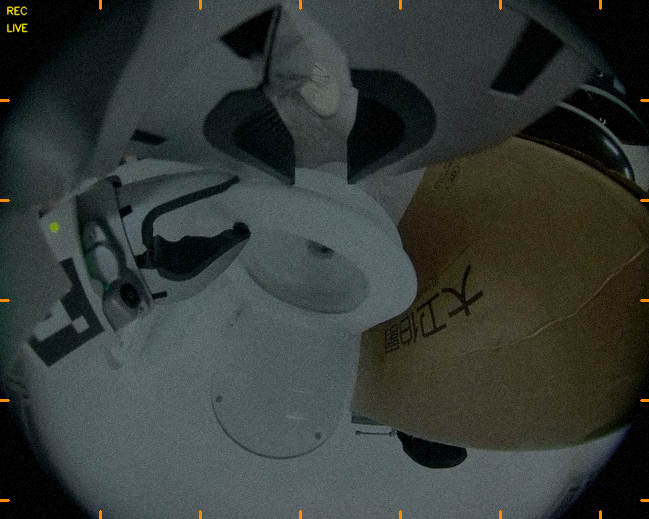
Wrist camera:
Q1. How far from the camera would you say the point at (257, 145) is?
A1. Somewhere near 2.3 inches.

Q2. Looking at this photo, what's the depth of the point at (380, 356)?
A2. Roughly 16.7 inches from the viewpoint.

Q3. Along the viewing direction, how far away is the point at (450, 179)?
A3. I'd estimate 11.4 inches.

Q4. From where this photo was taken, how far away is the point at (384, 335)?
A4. The point at (384, 335) sits about 17.5 inches away.

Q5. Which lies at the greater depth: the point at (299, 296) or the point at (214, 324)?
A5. The point at (214, 324) is farther.

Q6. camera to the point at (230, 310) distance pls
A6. The depth is 26.2 inches.

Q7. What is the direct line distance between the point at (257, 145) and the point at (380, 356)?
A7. Close to 21.9 inches.

